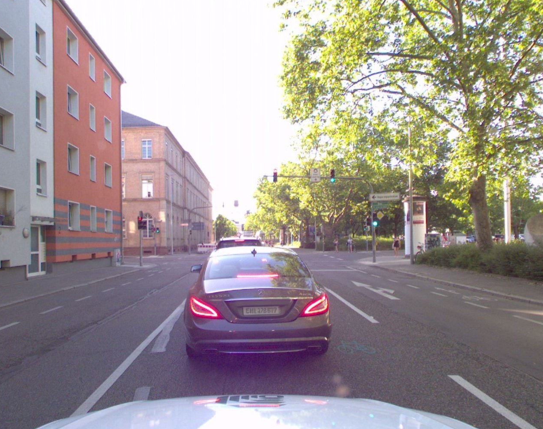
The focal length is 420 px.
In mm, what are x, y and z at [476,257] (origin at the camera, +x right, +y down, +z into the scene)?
(7975, 1721, 17017)

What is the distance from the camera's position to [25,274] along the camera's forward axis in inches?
603

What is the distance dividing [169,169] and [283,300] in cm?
4417

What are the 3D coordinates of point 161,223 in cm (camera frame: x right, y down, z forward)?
(-1203, 104, 4389)

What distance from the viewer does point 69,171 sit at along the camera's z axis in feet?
63.2

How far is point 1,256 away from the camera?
537 inches

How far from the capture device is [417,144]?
2237 cm

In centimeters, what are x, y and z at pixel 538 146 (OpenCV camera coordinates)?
(1057, -265, 1771)

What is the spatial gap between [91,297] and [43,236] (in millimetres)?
7922

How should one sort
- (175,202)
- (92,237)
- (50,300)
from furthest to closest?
(175,202)
(92,237)
(50,300)

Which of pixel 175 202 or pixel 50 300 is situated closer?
pixel 50 300

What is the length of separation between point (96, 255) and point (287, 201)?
1803 inches

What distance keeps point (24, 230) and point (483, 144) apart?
18.3 metres

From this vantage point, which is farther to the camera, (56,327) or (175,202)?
(175,202)

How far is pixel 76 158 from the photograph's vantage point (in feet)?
67.1

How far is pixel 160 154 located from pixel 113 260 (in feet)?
69.6

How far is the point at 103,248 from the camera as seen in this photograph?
921 inches

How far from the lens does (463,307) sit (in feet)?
31.1

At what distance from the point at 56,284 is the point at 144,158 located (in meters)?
31.5

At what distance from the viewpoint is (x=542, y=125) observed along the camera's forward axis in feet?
66.2

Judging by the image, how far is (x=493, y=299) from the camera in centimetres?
1086

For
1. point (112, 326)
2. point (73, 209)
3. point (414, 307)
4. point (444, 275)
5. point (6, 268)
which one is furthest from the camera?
point (73, 209)
